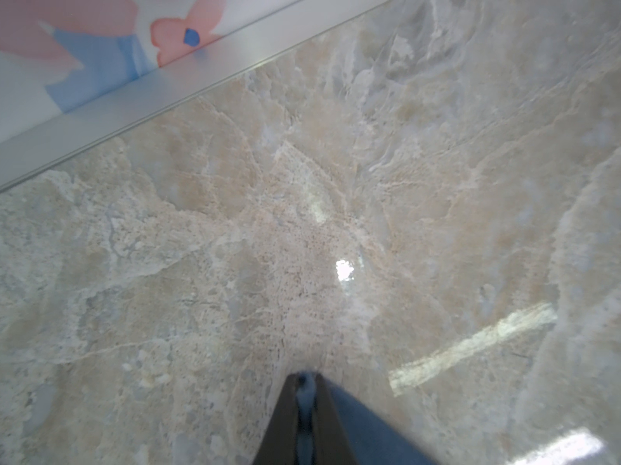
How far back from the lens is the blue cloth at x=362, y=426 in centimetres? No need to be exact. 10 centimeters.
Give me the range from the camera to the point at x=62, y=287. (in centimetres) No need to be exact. 11 centimeters.
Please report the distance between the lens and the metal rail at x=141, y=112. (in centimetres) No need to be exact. 12 centimeters.
